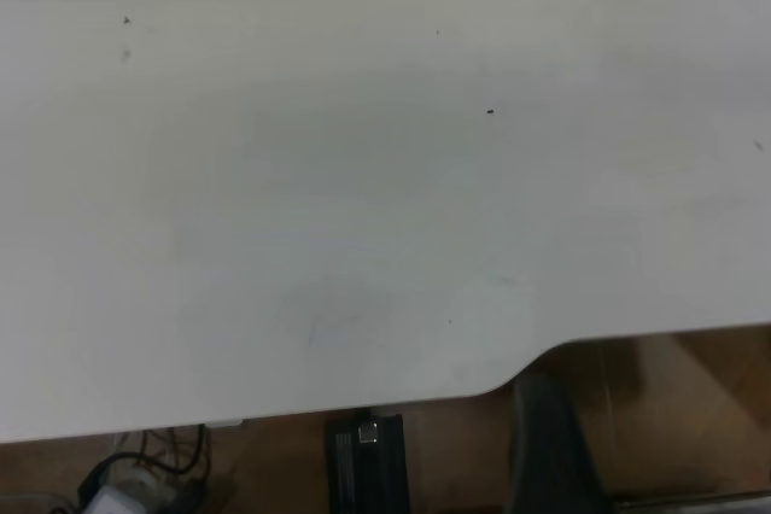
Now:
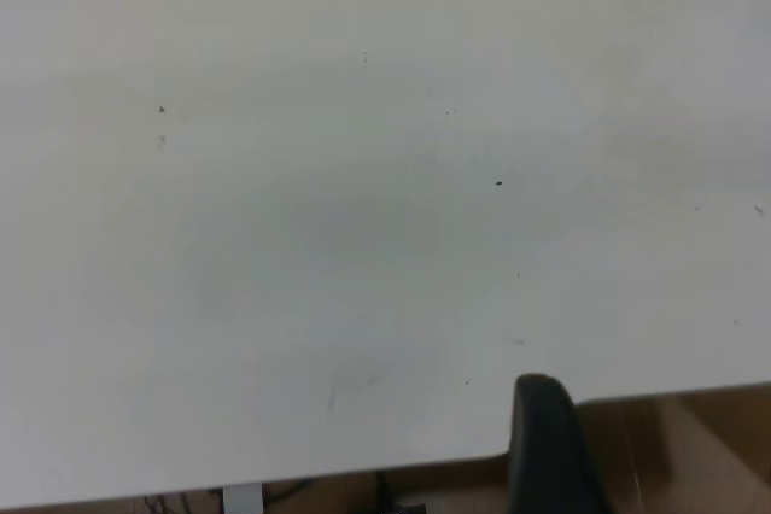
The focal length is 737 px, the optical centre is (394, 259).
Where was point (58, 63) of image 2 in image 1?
out of view
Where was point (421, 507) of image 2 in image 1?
[398, 417]
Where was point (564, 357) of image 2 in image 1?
[552, 296]
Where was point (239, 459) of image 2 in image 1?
[216, 397]
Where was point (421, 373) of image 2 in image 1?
[405, 311]
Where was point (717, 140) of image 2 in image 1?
[724, 66]
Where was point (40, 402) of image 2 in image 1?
[4, 337]
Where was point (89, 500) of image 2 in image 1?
[60, 438]
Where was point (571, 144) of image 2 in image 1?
[570, 67]
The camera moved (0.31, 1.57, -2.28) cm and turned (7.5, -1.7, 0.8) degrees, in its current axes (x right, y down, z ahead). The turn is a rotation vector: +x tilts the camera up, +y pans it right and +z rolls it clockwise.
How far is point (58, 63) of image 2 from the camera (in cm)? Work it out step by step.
Match in image 1: out of view, so can't triangulate
Depth ≈ 46.2 cm
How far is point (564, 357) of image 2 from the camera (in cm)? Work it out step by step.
Match in image 1: (552, 296)
Lens distortion: small
Without the rotation = (552, 296) rotated by (-7.5, 1.7, -0.8) degrees = (579, 392)
Shift in y = 392 − 357 = 35 px
Pixels from centre = 392 − 259 = 133 px
Depth = (focal length × move down − pixels from centre × move ahead) / shift = (737 × 1.57 − 133 × (-2.28)) / 35 = (1157.09 − (-303.24)) / 35 = 1460.33 / 35 = 41.7 cm
